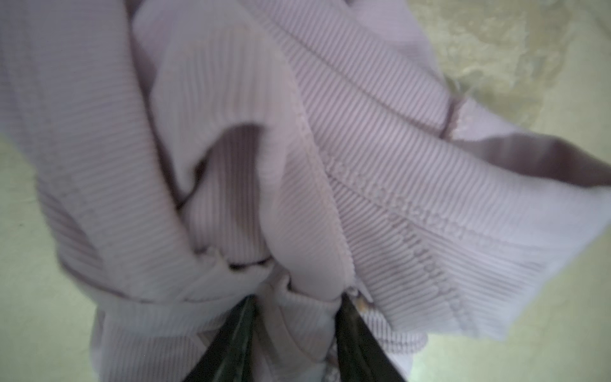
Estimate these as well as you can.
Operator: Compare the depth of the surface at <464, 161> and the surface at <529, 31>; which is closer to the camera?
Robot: The surface at <464, 161>.
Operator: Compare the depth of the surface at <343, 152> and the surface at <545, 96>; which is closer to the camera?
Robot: The surface at <343, 152>.
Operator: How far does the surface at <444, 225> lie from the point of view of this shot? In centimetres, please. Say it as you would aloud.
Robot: Six centimetres.
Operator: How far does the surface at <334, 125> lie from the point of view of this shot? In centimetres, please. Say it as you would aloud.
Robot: Six centimetres.
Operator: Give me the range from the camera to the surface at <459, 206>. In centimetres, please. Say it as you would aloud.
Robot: Six centimetres.
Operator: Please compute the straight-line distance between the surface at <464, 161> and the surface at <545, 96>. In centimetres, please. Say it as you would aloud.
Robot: Ten centimetres.
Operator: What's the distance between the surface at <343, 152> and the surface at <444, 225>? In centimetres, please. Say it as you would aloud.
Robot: Four centimetres.
